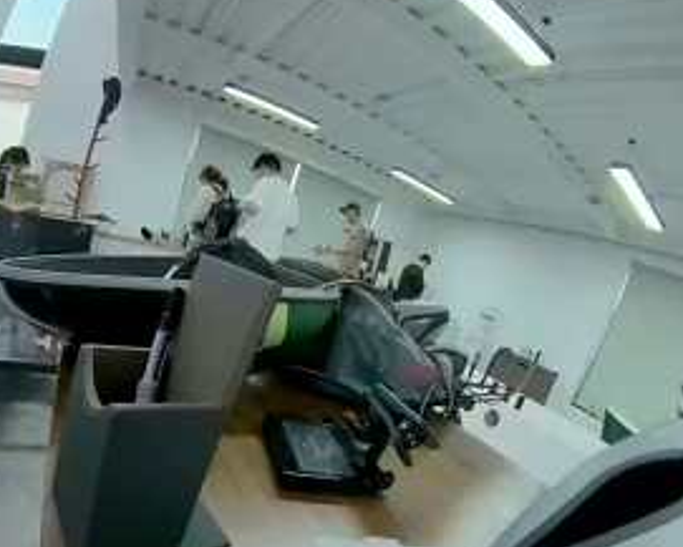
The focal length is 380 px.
The camera is separated from pixel (x=129, y=510) by 0.130 m.
Judging by eye, pixel (x=39, y=144) is 3.982 m from the camera.
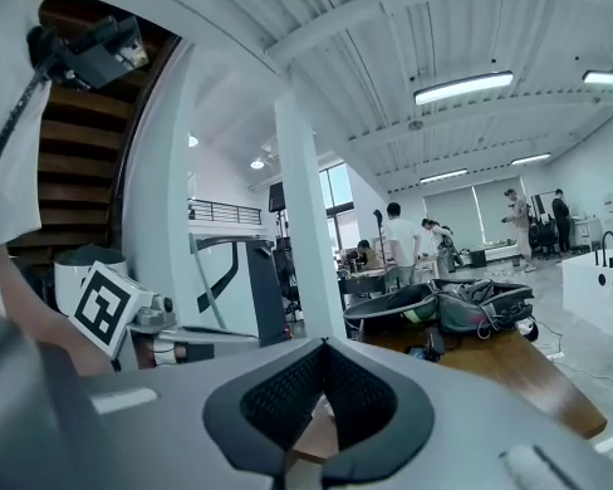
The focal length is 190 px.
The camera is separated from pixel (x=206, y=84) by 1.650 m.
Judging by eye, pixel (x=343, y=376) is 0.081 m from the camera.
